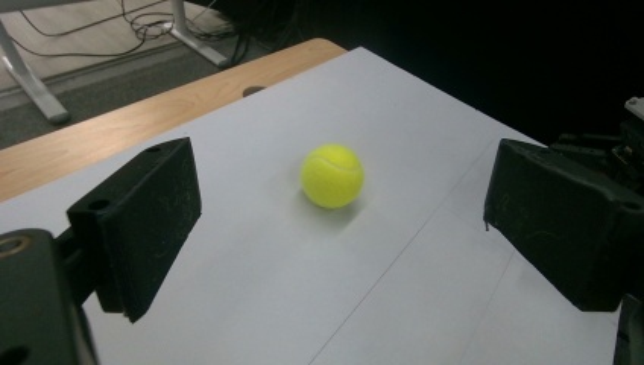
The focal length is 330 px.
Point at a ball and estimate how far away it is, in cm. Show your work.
Pixel: (331, 177)
Opposite edges: (317, 147), (346, 204)
Size in the image = √((346 - 317)² + (204 - 147)²) = 64 px
Physical size ≈ 6.4 cm
Distance = focal length × physical size / size in the image = 330 × 6.4 / 64 = 33.0 cm
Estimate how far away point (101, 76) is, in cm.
156.9
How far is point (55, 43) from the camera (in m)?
1.684
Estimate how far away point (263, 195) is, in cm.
35.6
